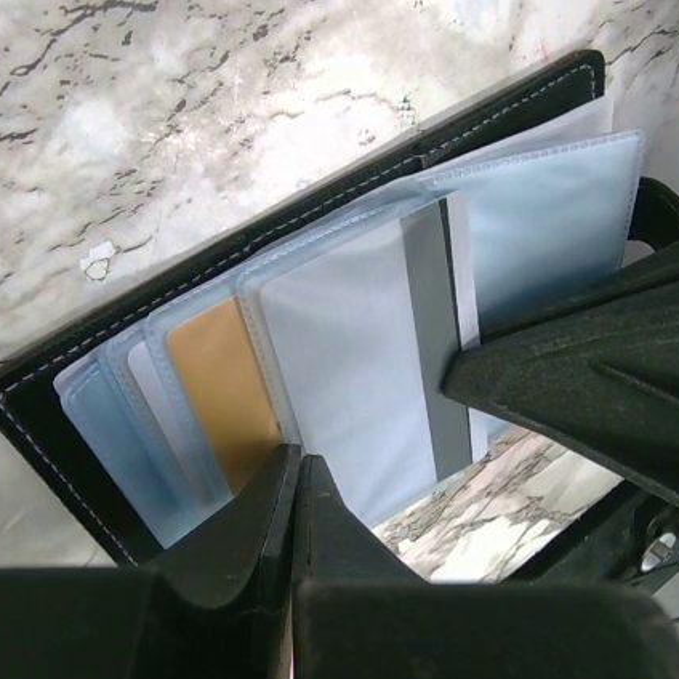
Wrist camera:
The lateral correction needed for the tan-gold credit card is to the left.
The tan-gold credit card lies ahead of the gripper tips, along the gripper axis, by 0.006 metres.
